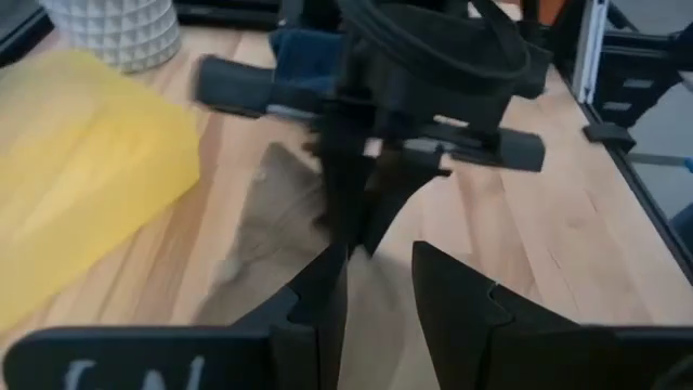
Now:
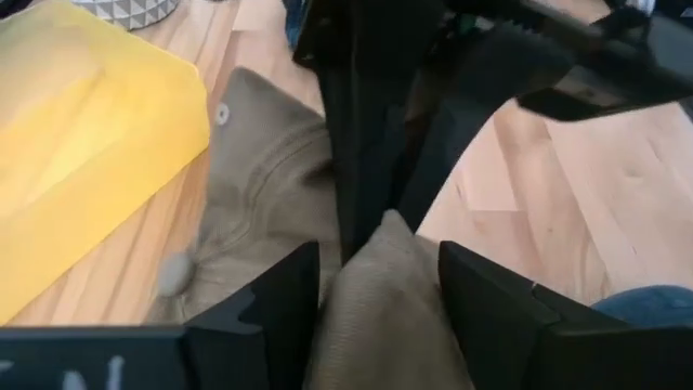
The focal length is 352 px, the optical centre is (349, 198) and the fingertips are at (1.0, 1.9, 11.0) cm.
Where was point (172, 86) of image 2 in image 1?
[168, 129]
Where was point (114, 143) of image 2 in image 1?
[114, 181]
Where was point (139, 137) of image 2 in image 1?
[136, 175]
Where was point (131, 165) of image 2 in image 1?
[127, 198]
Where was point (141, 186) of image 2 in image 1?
[134, 215]
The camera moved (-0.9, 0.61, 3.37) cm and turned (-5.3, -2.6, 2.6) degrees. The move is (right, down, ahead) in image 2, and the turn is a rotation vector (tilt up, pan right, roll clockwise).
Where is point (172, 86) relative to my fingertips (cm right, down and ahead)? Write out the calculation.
Same point in image 1: (168, 129)
Lens distortion: small, but the parallax is too slight for a reliable depth
Estimated depth ≈ 29.1 cm
Right of the camera ≈ -14.8 cm
Down from the camera ≈ -9.4 cm
Offset = (right, down, depth) − fingertips = (-14.8, -9.4, 29.1) − (1.0, 1.9, 11.0) = (-15.8, -11.3, 18.1) cm
Between the fingers? no
